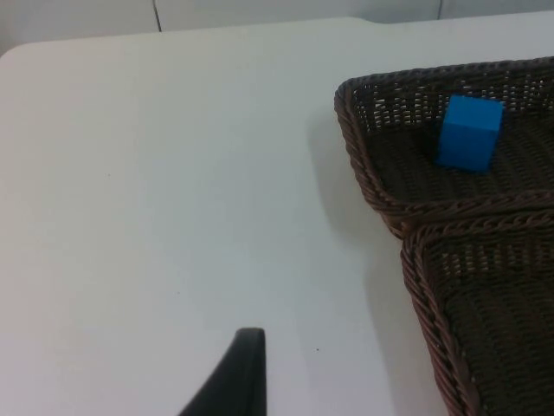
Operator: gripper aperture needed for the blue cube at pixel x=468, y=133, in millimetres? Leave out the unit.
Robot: 50
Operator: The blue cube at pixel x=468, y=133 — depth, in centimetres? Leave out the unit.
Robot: 49.3
